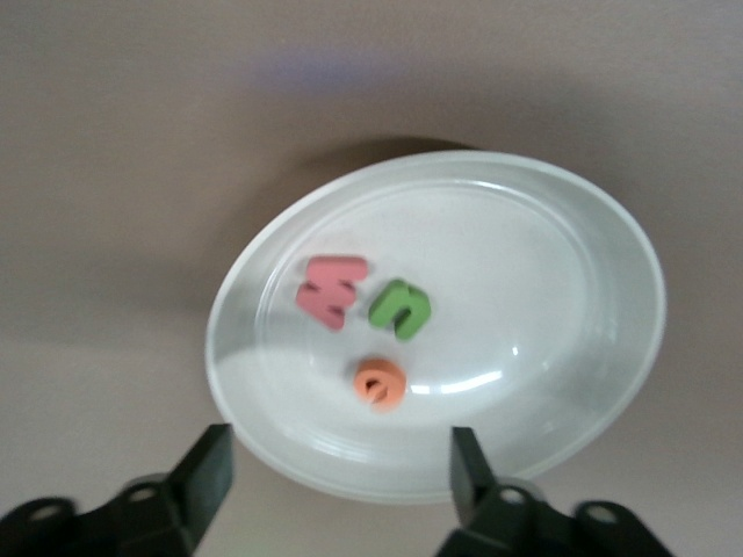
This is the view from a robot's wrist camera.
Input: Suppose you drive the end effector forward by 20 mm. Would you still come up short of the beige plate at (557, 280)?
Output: yes
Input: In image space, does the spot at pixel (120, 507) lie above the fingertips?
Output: no
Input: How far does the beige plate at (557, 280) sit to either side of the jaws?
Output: right 9.5 cm
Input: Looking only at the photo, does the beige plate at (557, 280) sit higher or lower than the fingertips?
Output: higher
